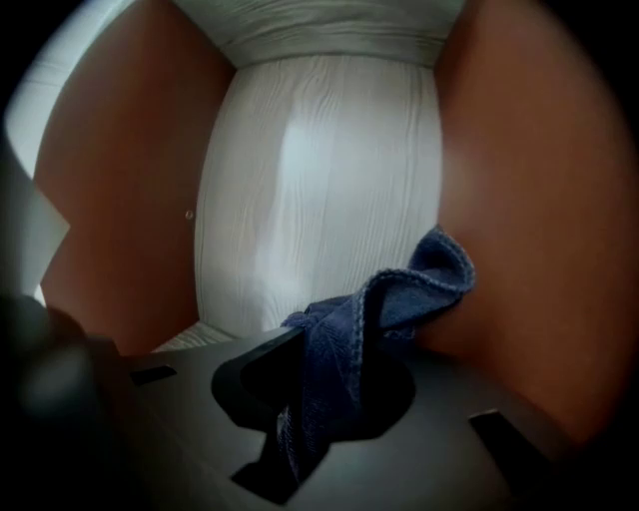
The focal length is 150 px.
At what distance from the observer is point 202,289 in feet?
0.434

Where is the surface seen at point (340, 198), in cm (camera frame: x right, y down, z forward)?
(1.5, -3.8, 10.0)

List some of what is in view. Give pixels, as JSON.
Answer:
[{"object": "blue cloth", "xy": [409, 284]}]

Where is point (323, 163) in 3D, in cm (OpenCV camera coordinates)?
(0.3, -6.4, 9.8)

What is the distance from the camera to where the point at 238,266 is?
0.121 m

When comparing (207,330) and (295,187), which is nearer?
(295,187)

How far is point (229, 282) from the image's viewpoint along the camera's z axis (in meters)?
0.125

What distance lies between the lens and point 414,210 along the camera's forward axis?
93 millimetres

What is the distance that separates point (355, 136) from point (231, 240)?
0.419 feet

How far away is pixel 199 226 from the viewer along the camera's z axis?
0.120 metres

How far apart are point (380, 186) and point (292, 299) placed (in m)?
0.108

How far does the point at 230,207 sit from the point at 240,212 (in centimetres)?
1.2

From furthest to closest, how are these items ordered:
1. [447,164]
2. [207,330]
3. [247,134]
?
[207,330]
[247,134]
[447,164]

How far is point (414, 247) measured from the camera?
0.319 ft

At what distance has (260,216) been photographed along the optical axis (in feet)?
0.363

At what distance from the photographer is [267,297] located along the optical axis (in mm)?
121

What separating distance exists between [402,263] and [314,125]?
0.402 feet

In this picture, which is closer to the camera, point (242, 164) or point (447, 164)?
point (447, 164)
